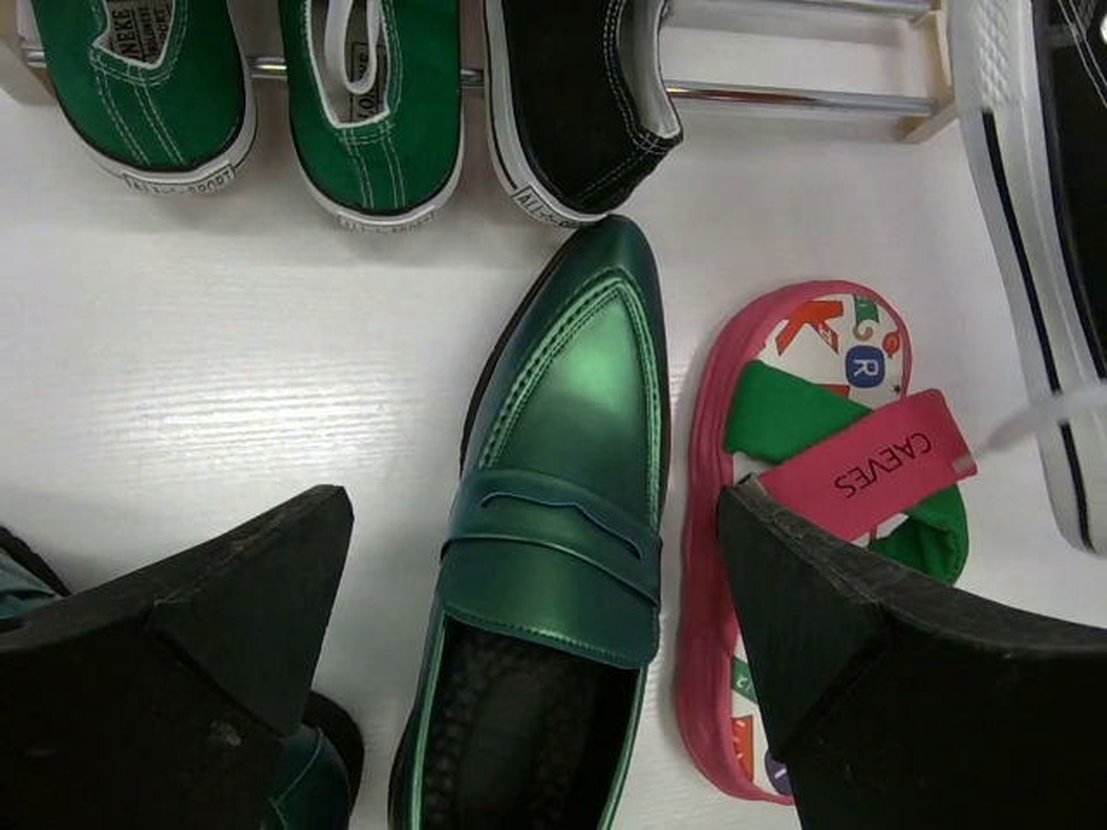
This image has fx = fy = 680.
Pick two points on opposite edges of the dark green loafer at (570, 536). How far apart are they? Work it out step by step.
Actual size ≈ 8.5 cm
Edge pixels: (452, 512), (658, 554)
Apparent size = √((658 - 452)² + (554 - 512)²) = 210 px
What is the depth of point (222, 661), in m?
0.095
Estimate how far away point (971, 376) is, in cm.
39.1
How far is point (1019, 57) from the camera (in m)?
0.218
